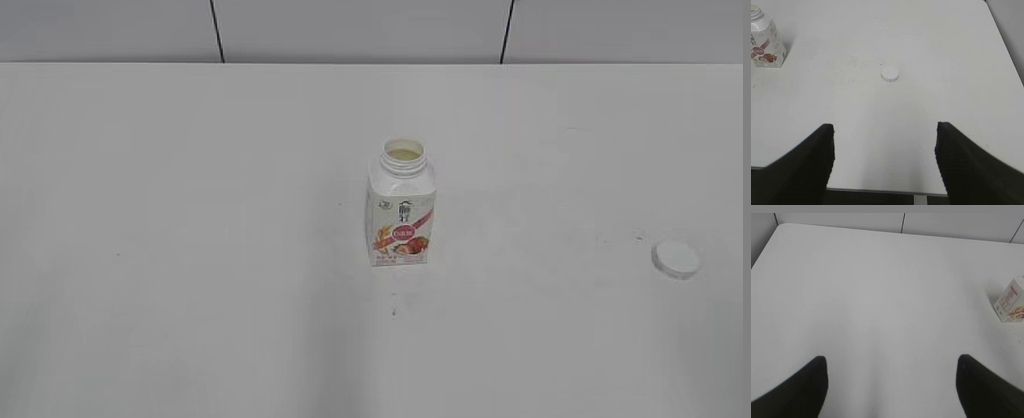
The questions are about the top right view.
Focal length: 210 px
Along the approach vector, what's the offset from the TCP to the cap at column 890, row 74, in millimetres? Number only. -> 321
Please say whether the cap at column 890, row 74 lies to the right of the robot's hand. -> Yes.
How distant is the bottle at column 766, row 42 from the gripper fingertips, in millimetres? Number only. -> 373
